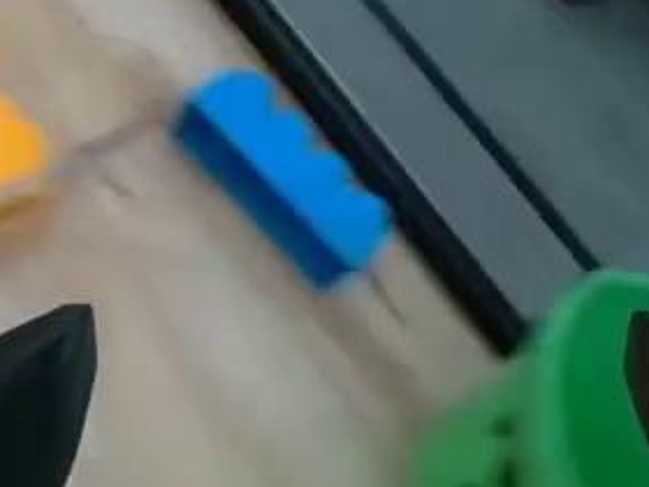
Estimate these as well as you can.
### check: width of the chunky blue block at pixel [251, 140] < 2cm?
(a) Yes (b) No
b

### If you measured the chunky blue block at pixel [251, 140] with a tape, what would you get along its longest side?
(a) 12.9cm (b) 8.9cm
a

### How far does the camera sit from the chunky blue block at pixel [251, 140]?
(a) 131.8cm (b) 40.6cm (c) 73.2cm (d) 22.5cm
b

